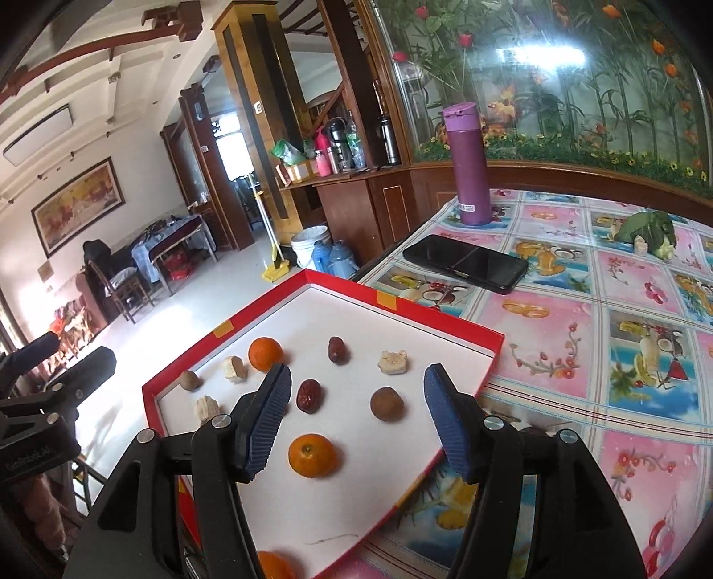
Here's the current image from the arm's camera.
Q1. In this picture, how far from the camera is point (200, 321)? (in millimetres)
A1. 2108 mm.

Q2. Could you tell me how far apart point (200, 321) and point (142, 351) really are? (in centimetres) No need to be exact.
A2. 71 cm.

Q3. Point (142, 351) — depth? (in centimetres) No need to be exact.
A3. 195 cm.

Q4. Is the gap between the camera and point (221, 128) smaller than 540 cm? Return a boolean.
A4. True

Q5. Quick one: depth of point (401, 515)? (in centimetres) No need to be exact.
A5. 13 cm.

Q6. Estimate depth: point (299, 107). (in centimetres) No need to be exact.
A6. 179 cm.

